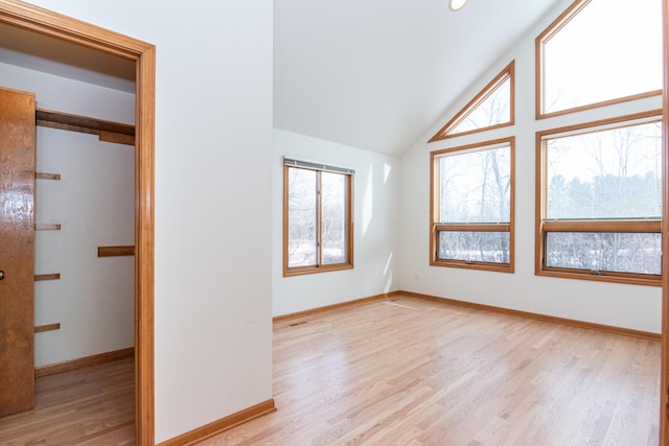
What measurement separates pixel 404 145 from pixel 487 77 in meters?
1.48

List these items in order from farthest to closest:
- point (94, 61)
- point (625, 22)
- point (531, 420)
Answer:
point (625, 22), point (94, 61), point (531, 420)

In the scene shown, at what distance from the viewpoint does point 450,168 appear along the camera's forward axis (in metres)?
5.22

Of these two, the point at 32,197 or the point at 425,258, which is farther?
the point at 425,258

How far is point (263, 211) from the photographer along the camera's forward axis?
7.01ft

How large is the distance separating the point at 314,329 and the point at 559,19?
187 inches

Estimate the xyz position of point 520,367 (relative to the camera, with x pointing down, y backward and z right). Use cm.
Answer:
(120, -282, 154)

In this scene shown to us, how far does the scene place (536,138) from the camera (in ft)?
13.9

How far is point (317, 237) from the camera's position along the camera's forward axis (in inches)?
185

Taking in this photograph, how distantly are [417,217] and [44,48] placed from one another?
477 cm

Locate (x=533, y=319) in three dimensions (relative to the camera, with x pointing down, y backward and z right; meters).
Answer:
(1.20, -4.23, 2.48)

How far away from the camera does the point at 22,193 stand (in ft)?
7.07

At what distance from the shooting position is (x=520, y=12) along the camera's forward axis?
12.9 feet

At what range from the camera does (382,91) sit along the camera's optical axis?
4160 mm

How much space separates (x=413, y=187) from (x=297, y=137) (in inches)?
88.3

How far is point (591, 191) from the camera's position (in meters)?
3.88

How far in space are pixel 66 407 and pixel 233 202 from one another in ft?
5.78

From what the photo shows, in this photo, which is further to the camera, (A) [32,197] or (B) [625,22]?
(B) [625,22]

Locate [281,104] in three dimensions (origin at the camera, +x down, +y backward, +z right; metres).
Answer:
(-1.33, -3.80, -0.59)

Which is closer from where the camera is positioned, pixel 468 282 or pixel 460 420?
pixel 460 420

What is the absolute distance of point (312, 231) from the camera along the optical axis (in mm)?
4629

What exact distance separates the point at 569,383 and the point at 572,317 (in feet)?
5.85

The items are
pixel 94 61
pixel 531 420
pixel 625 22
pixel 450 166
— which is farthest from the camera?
pixel 450 166
